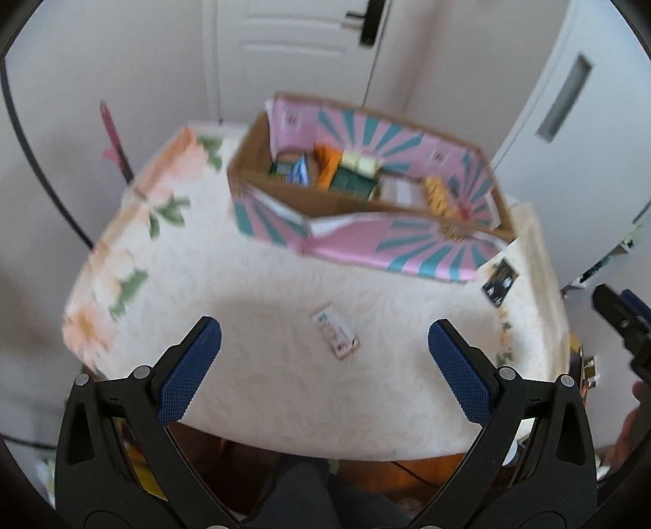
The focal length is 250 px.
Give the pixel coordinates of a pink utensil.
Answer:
(116, 138)

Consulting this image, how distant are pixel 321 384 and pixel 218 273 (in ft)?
0.527

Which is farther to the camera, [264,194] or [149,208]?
[149,208]

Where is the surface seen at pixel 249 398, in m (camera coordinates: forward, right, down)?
(0.195, -0.071, 0.140)

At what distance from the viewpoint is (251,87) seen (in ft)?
3.309

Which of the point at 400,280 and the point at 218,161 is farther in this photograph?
the point at 218,161

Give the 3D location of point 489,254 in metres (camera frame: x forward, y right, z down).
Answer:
(0.252, 0.194, 0.008)

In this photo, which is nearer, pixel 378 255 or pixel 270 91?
pixel 378 255

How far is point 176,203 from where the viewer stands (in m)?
0.305

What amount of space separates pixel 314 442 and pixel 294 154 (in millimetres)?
372

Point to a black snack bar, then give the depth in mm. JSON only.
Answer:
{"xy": [499, 282], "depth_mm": 302}

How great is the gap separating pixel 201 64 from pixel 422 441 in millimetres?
1448

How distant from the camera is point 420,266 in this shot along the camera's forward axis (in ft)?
0.949

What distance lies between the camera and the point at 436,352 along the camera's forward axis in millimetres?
96

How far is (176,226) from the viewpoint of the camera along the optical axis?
28.5 centimetres

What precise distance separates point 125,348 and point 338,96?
3.930 feet

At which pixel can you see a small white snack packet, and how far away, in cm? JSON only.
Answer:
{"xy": [336, 337], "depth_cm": 24.0}

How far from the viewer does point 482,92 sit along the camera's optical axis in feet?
1.243

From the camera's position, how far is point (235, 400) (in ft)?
0.627

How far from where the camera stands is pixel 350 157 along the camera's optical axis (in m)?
0.310
